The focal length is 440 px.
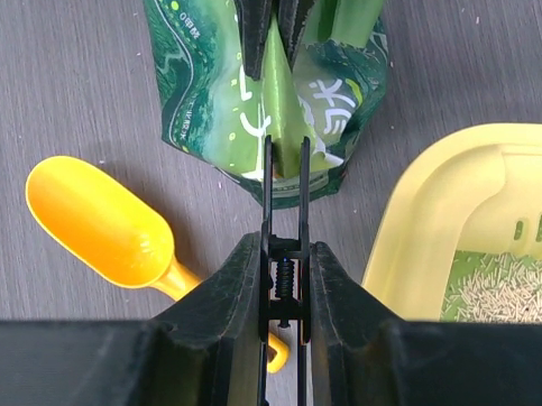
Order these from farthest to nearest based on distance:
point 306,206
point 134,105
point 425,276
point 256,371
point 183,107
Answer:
point 134,105 > point 183,107 > point 425,276 > point 306,206 > point 256,371

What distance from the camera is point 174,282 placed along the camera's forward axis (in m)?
0.317

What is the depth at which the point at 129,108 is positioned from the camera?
0.370 metres

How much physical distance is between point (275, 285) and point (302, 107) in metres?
0.096

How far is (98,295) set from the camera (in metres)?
0.370

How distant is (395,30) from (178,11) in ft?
0.598

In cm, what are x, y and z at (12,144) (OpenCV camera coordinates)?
(-22.1, -5.1, 38.5)

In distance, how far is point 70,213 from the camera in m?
0.329

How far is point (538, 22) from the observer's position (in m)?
0.322

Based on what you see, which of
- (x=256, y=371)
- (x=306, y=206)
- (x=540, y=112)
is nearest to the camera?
(x=256, y=371)

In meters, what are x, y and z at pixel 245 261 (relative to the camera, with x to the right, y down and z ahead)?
(-0.007, 0.016, 0.121)

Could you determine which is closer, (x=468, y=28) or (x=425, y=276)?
(x=425, y=276)

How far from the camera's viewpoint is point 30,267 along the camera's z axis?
0.380m

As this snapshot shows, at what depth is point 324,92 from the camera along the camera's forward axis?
21.0 centimetres

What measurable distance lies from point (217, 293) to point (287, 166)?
7.7 cm

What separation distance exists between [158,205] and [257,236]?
0.757ft

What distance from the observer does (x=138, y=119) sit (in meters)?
0.368

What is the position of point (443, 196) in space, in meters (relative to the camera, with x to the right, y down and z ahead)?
(0.093, -0.003, 0.230)

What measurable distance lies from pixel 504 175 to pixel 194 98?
169 mm

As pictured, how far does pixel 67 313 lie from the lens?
374 mm

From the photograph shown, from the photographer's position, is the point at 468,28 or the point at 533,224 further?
the point at 468,28

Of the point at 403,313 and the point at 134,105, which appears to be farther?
the point at 134,105

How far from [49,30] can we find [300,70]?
0.279m
